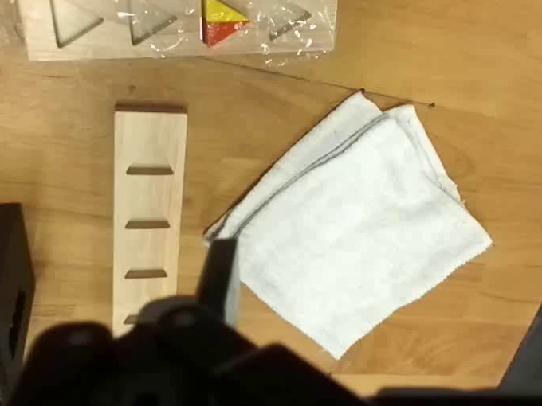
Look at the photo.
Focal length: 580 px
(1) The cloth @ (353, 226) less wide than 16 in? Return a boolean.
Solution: True
